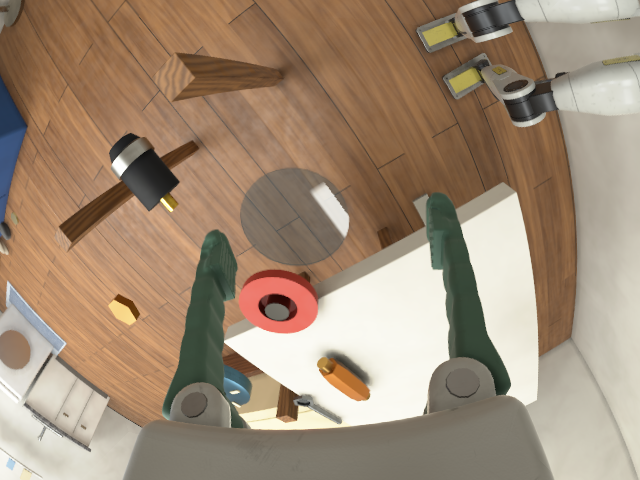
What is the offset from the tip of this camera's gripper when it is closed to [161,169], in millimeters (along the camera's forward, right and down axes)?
(111, -189, -77)

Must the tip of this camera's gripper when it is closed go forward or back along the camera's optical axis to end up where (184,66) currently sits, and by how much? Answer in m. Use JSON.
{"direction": "forward", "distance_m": 0.108}

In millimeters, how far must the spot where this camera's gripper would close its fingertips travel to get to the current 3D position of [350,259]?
1170

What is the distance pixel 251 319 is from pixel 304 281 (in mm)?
114

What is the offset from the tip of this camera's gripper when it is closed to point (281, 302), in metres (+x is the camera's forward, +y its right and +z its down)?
(0.222, -0.060, 0.095)

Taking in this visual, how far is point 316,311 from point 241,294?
0.372 feet

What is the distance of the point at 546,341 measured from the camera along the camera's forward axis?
1731mm

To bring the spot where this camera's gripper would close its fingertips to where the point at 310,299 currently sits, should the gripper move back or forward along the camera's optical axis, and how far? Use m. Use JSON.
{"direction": "forward", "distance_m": 0.221}

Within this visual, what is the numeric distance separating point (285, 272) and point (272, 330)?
116 mm

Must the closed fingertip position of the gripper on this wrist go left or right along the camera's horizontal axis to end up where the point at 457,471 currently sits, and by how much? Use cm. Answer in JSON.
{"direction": "right", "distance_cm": 2.1}

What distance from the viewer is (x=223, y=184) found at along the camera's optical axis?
1153 mm

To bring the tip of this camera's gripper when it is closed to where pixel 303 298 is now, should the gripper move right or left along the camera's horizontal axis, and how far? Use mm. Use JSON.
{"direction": "left", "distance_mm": 28}

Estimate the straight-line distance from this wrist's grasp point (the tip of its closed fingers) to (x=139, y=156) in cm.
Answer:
24.5

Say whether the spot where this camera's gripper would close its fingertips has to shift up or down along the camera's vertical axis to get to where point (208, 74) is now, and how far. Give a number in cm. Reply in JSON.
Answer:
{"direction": "up", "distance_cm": 23.0}

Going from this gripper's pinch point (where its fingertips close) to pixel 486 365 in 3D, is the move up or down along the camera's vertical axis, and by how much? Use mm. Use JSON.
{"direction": "down", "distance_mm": 41}

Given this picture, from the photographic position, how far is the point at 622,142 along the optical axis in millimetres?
555

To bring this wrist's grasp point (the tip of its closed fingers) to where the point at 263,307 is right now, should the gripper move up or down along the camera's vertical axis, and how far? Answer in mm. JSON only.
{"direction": "down", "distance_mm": 111}

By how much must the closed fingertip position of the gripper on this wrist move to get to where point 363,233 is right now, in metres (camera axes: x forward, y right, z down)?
(1.081, 0.191, -0.024)

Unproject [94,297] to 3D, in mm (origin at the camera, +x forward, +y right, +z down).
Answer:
(1616, -1684, 429)

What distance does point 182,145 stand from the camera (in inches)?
38.03
